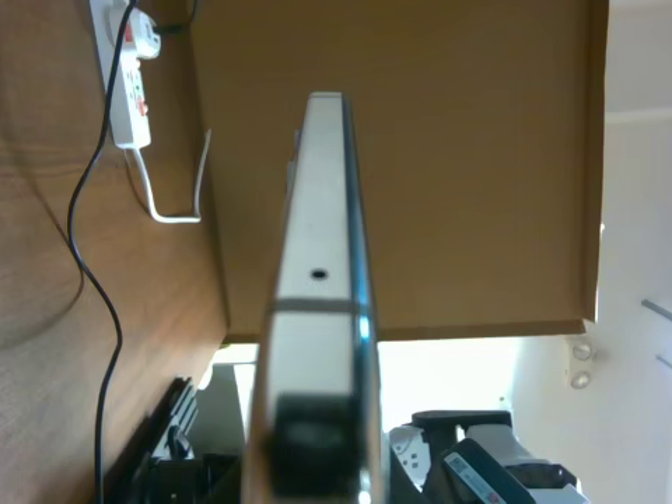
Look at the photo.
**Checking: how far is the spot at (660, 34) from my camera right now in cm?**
~235.8 centimetres

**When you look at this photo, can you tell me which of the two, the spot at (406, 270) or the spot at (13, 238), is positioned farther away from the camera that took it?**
the spot at (406, 270)

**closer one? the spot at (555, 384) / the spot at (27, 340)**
the spot at (27, 340)

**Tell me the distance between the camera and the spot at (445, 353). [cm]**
~299.9 centimetres

